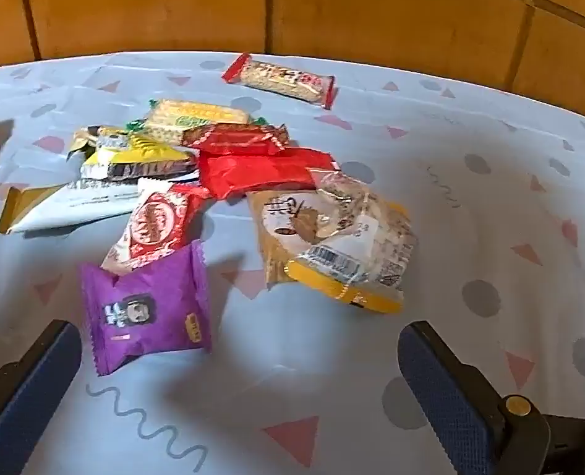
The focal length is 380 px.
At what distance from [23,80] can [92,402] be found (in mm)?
461

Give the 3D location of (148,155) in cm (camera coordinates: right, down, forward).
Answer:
(-9.7, -5.5, 24.0)

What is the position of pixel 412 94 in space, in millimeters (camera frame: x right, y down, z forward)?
(150, -169, 426)

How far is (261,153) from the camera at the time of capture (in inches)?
10.90

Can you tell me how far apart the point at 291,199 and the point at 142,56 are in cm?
34.6

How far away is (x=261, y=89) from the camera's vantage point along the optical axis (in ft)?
1.267

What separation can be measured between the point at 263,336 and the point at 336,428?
2.48 inches

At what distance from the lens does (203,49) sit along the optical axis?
0.480m

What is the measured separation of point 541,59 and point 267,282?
0.582 meters

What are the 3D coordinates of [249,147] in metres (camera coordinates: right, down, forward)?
(-0.031, -0.066, 0.271)

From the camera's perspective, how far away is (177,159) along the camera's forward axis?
0.838 ft

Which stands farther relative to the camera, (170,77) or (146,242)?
(170,77)

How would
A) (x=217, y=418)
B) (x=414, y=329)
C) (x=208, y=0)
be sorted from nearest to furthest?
(x=414, y=329)
(x=217, y=418)
(x=208, y=0)

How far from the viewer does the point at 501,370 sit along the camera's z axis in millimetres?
195

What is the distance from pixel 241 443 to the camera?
15.6cm

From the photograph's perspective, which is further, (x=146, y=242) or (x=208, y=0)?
(x=208, y=0)

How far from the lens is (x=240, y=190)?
253 mm

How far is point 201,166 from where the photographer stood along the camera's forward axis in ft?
0.870

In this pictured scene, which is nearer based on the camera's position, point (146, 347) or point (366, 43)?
point (146, 347)

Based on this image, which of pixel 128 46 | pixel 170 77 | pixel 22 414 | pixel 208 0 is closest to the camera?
pixel 22 414

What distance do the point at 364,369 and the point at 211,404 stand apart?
80 millimetres

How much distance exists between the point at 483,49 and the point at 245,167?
0.449m

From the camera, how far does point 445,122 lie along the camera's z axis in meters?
0.392
